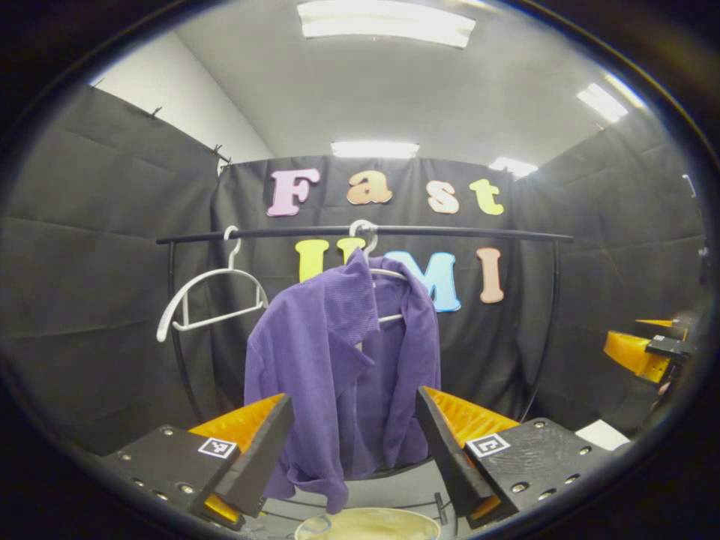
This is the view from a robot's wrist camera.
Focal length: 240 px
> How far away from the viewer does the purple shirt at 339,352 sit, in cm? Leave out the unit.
36.0
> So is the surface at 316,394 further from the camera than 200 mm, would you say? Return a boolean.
True
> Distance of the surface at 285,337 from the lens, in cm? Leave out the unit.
31.5
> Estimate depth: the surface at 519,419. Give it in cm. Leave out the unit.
79.5
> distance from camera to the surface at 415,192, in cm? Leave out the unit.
116.2
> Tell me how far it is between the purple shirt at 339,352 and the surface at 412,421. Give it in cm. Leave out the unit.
31.9
